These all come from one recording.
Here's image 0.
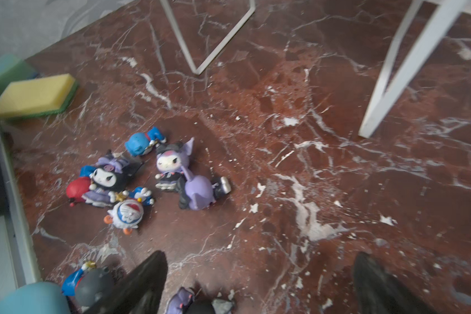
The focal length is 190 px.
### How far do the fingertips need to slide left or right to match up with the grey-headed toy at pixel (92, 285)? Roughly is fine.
Maybe 16 cm left.

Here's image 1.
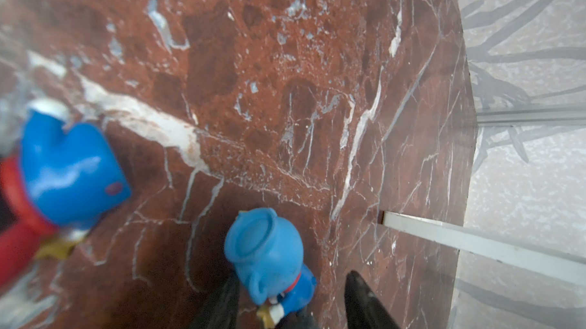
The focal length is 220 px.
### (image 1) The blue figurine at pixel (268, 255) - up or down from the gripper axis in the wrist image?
Shift up, then it points at the blue figurine at pixel (268, 255).

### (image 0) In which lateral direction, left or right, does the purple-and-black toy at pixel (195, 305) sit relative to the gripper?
It's left for the purple-and-black toy at pixel (195, 305).

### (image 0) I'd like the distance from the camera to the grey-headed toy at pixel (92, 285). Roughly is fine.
It's 18 cm away.

